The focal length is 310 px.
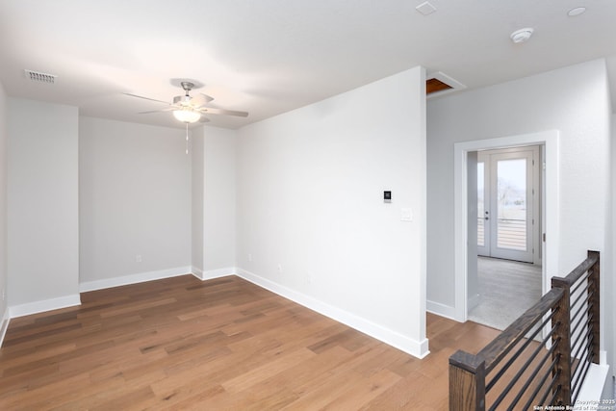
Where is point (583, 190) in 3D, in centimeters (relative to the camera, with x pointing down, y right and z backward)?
(-13, 241, -275)

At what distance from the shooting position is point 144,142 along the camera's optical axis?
5.20 meters

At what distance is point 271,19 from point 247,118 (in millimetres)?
2836

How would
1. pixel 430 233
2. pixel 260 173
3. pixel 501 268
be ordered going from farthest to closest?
pixel 501 268 > pixel 260 173 > pixel 430 233

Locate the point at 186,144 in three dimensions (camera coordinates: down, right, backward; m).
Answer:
(-1.08, -2.18, -5.63)

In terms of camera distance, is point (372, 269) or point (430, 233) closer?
point (372, 269)

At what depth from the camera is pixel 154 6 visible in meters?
1.89

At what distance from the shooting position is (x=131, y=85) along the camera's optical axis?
3248 millimetres

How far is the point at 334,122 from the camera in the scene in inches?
145

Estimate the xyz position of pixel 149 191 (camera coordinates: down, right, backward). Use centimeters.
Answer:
(-24, -266, -530)

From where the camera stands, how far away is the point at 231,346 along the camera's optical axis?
3051mm

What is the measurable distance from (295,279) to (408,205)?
2.05 m

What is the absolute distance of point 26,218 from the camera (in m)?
3.78

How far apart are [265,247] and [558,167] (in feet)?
12.3

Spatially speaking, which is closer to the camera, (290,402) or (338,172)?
(290,402)

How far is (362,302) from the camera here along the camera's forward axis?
3.41 metres

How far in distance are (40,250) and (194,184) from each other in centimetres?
236

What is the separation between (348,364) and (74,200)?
392 centimetres

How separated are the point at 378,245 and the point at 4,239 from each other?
4086mm

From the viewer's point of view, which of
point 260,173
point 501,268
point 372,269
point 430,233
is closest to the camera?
point 372,269

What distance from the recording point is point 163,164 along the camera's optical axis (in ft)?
17.8

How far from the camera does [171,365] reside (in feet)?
8.94

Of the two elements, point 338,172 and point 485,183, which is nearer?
point 338,172
